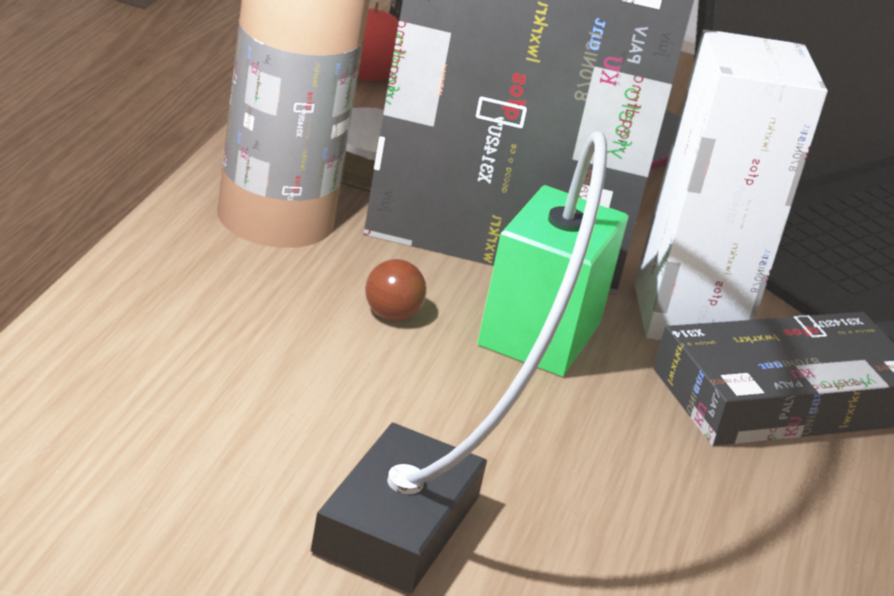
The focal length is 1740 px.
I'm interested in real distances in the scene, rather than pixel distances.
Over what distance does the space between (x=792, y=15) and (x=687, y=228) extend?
11.17 inches

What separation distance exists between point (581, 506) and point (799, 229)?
434 millimetres

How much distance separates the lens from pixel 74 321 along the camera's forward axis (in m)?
1.146

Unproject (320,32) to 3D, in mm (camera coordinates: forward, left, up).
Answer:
(1182, 86, 181)

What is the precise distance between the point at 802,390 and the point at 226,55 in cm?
238.2

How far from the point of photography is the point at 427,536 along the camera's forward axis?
97.2 cm

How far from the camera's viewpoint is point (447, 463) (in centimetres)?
98.1

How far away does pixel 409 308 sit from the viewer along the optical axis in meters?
1.193

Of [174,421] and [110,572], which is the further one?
[174,421]

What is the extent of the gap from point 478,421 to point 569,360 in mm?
95

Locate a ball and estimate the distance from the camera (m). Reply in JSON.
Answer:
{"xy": [396, 290], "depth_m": 1.186}

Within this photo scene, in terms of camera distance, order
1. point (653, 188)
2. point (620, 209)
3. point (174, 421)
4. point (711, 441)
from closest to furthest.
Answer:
point (174, 421) < point (711, 441) < point (620, 209) < point (653, 188)

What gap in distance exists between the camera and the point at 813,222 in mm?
1423

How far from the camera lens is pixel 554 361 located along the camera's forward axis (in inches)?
46.64

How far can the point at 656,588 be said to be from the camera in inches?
40.11

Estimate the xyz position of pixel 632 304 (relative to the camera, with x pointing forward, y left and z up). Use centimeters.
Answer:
(128.7, -13.7, -0.5)

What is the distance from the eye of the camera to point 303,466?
3.473 ft

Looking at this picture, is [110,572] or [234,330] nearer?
[110,572]
